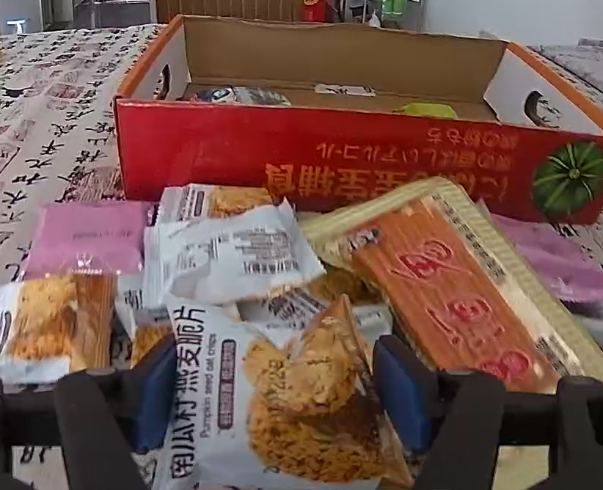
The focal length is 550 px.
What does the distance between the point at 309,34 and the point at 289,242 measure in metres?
0.306

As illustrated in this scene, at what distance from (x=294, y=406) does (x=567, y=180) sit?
10.87 inches

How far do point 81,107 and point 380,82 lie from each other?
0.920 ft

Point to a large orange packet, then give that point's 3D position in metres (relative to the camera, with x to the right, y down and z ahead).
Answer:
[455,301], at (0.065, 0.024, 0.225)

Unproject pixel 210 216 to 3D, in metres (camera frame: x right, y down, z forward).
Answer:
(-0.047, -0.014, 0.278)

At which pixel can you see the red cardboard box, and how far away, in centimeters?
[367, 162], 31.2 centimeters

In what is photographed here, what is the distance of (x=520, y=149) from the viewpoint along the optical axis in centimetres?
30.8

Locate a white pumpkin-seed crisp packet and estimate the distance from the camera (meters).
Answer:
(279,400), 0.123 meters

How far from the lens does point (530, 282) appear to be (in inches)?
9.17

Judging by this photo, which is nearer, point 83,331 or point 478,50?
point 83,331

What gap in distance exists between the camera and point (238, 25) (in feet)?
1.545

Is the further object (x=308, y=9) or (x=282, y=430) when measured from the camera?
(x=308, y=9)

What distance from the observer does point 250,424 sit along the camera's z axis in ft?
0.399

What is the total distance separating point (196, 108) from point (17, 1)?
299.8 cm

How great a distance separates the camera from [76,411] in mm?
83

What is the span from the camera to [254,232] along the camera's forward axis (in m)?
0.238

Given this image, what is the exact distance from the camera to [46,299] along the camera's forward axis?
21.6 cm

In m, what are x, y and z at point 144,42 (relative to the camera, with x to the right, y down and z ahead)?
(-0.192, -0.246, 0.620)

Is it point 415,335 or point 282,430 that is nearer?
point 282,430

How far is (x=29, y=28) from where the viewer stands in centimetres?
274.7
